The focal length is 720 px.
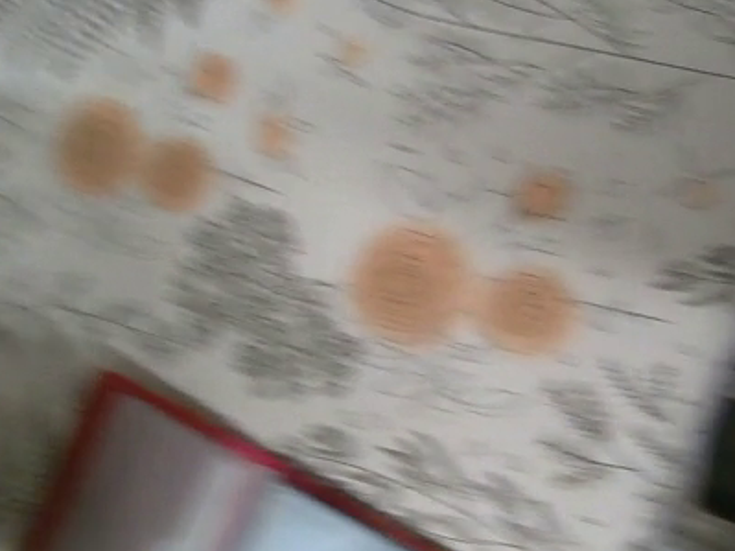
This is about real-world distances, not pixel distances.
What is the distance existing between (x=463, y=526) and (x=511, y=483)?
21mm

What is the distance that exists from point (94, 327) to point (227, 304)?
6.0cm

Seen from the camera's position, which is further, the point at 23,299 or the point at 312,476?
the point at 23,299

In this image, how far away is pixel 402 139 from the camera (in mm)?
257

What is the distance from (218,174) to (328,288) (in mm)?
65

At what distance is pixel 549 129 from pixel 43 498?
237mm

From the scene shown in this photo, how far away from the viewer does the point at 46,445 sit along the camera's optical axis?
0.29m

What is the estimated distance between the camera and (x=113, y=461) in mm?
282

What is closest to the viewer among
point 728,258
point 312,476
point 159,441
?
point 728,258

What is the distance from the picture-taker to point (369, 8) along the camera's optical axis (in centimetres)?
27.0

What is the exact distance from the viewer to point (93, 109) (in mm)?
312

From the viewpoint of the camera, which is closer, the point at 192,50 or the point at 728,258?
the point at 728,258

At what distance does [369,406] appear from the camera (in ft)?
0.81

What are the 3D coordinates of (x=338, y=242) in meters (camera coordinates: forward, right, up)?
(0.260, -0.010, 0.011)

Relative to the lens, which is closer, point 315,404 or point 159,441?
point 315,404

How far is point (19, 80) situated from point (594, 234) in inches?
9.94

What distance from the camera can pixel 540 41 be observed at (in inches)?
9.58

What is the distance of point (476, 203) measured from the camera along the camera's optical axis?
0.797ft

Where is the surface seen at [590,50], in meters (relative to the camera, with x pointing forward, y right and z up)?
(0.236, 0.074, 0.075)

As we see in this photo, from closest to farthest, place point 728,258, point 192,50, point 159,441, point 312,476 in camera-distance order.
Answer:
1. point 728,258
2. point 312,476
3. point 159,441
4. point 192,50

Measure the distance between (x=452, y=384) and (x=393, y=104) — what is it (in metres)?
0.10

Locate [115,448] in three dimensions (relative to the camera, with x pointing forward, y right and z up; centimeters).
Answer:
(28.2, -9.5, -6.6)

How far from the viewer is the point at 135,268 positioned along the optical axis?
0.29 meters
